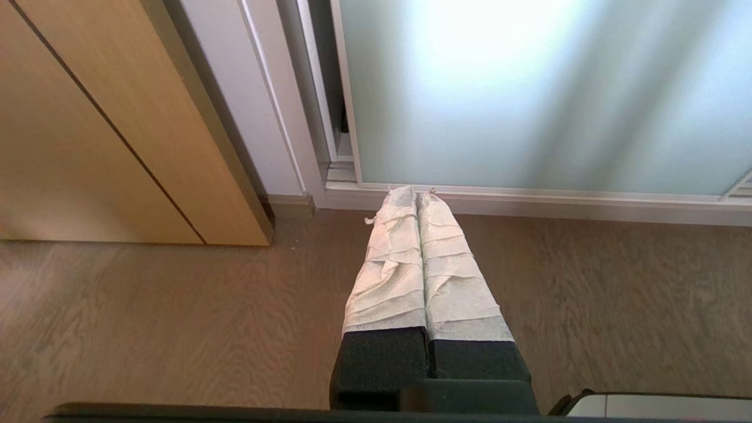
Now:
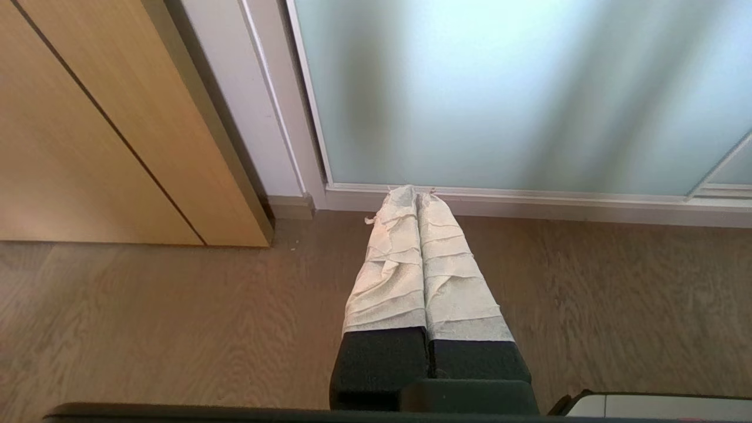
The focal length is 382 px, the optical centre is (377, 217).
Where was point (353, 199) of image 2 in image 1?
[354, 198]
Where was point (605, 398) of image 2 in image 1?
[606, 398]
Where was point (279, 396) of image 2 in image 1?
[279, 395]
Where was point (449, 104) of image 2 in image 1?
[449, 102]
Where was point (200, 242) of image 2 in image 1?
[199, 241]
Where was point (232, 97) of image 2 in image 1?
[232, 96]
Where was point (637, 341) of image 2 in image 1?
[637, 340]
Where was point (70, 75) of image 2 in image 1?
[69, 74]
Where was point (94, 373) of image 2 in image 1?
[94, 373]
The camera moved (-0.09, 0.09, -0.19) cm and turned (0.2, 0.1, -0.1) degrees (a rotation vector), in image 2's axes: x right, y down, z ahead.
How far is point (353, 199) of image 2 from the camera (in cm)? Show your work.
Match in image 1: (354, 198)
Lens distortion: small
Without the rotation = (354, 198) rotated by (-0.2, -0.1, 0.1) degrees = (353, 199)
Shift in x = 353 - 353 = 0 px, too small to triangulate
Depth by eye: about 93.5 cm
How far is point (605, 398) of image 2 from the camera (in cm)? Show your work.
Match in image 1: (606, 398)
Lens distortion: small
Without the rotation = (606, 398) rotated by (-0.2, -0.1, 0.1) degrees = (605, 400)
Shift in y = 400 - 398 = 2 px, too small to triangulate
Depth by eye: about 46.3 cm
